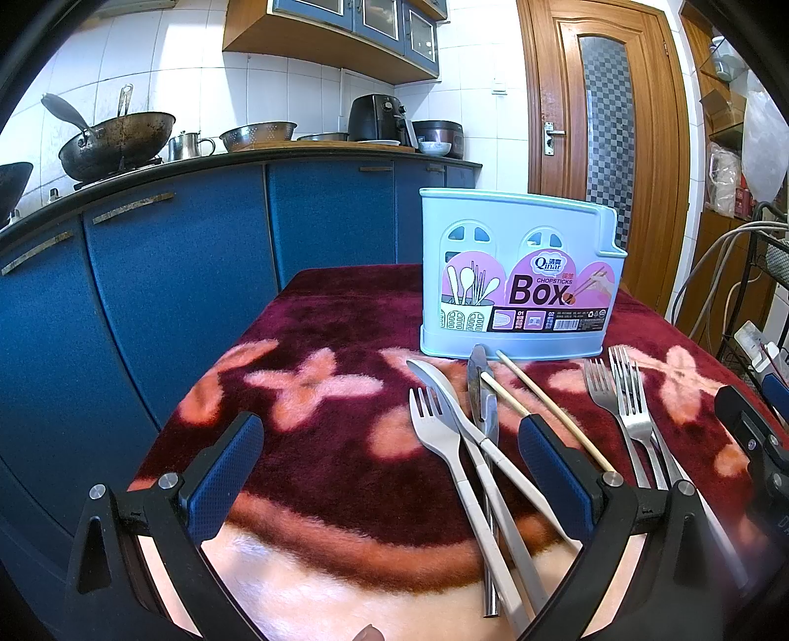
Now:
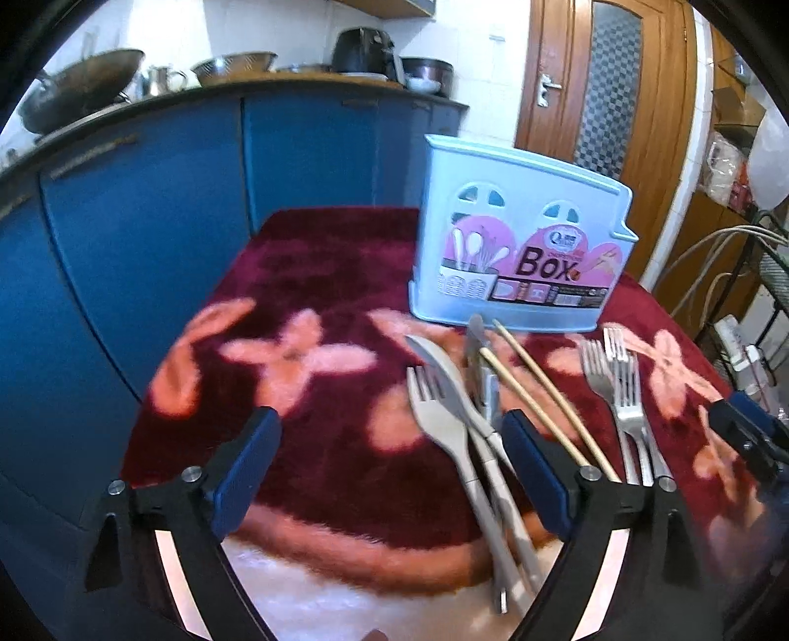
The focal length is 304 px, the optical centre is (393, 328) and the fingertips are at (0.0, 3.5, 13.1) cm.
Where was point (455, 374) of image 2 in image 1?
[452, 393]
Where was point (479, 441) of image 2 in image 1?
[472, 447]
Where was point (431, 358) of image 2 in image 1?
[431, 381]
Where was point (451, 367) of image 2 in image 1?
[449, 387]
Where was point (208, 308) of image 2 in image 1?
[236, 347]
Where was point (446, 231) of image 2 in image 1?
[441, 269]
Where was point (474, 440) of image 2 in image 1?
[467, 446]
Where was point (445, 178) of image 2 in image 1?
[435, 222]
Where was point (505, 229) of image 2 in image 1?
[493, 261]
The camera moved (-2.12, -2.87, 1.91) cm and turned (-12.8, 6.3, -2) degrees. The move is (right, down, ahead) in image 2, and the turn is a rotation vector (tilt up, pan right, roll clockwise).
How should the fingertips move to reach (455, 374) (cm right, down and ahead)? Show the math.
Same point in image 1: (452, 393)
Lens distortion: small
With the camera's turn undone = (452, 393) rotated by (12.8, -6.3, 2) degrees = (416, 325)
Disparity in y = 325 - 374 = -49 px
Pixels from centre = 325 - 328 = -3 px
Depth = (focal length * move down - pixels from centre * move ahead) / disparity = (304 * (-2.87) - (-3) * 1.91) / (-49) = (-872.48 - (-5.73)) / (-49) = -866.75 / (-49) = 17.7 cm
Right of the camera = (x - centre x) * depth / focal length = (455 - 393) * 17.7 / 304 = 3.6 cm
Down from the camera = (y - centre y) * depth / focal length = (374 - 328) * 17.7 / 304 = 2.7 cm
Offset = (right, down, depth) - fingertips = (3.6, 2.7, 17.7) - (0.0, 3.5, 13.1) = (3.6, -0.8, 4.6) cm
Would closing now pinch that exact spot? no
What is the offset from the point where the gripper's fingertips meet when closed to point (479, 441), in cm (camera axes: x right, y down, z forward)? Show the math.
Same point in image 1: (472, 447)
Lens distortion: small
With the camera's turn undone = (472, 447) rotated by (12.8, -6.3, 2) degrees = (431, 374)
Disparity in y = 374 - 441 = -67 px
Pixels from centre = 374 - 328 = 46 px
Depth = (focal length * move down - pixels from centre * move ahead) / disparity = (304 * (-2.87) - 46 * 1.91) / (-67) = (-872.48 - 87.86) / (-67) = -960.34 / (-67) = 14.3 cm
Right of the camera ~ 4.4 cm
Down from the camera ~ 5.7 cm
Offset = (right, down, depth) - fingertips = (4.4, 5.7, 14.3) - (0.0, 3.5, 13.1) = (4.4, 2.2, 1.2) cm
Would closing now pinch that exact spot? no
